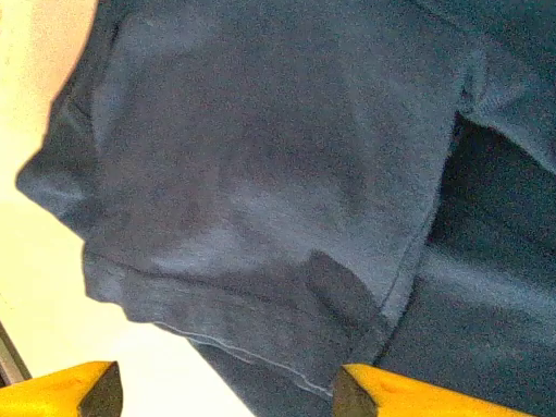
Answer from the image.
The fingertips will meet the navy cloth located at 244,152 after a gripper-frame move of 0.6 centimeters right, 2.4 centimeters up and 9.3 centimeters forward.
